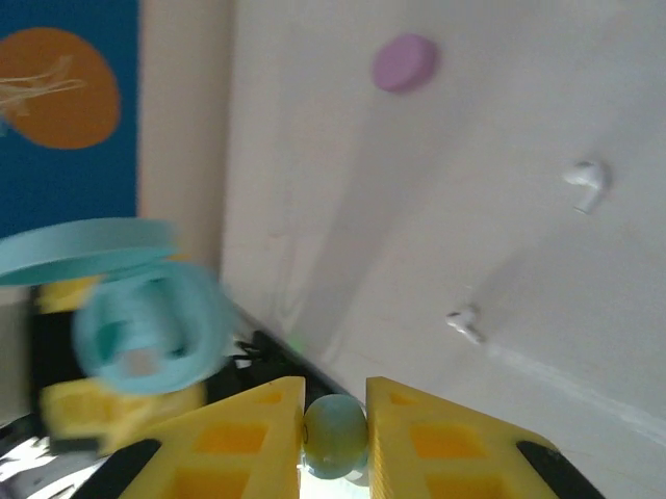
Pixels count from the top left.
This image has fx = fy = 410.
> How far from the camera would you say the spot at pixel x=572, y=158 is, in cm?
About 26.6 cm from the camera.
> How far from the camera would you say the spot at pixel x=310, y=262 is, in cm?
About 51.1 cm from the camera.
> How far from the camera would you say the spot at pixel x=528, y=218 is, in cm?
About 29.2 cm from the camera.
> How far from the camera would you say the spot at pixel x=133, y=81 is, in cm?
About 62.6 cm from the camera.
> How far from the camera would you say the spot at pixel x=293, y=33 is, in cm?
About 51.6 cm from the camera.
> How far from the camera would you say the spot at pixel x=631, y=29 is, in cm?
About 23.9 cm from the camera.
